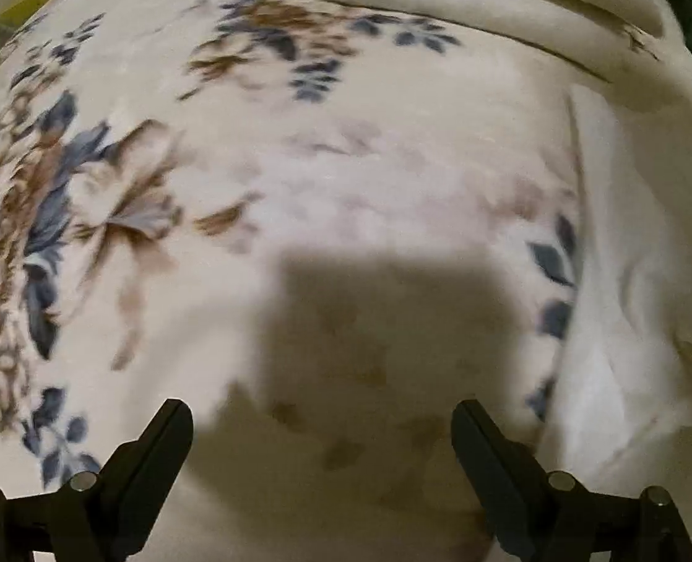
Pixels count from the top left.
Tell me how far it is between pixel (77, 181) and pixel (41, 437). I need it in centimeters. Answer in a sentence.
The direct distance between pixel (77, 181) and pixel (41, 437) works out to 14.3 centimetres.
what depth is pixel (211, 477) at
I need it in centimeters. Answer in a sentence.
From the viewpoint of this photo, pixel (211, 477) is 13.2 centimetres away.
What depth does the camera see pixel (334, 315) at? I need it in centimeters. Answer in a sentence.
Relative to the camera, pixel (334, 315) sits at a depth of 15.6 centimetres.
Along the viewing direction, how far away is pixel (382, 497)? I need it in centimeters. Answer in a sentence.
The depth of pixel (382, 497) is 13.1 centimetres.
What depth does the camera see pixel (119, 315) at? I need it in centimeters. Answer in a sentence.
Seen from the camera, pixel (119, 315) lies at a depth of 15.4 centimetres.
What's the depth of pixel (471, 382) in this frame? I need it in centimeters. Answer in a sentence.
In this image, the depth of pixel (471, 382) is roughly 14.7 centimetres.
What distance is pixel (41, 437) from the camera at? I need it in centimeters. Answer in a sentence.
Pixel (41, 437) sits 13.2 centimetres from the camera.
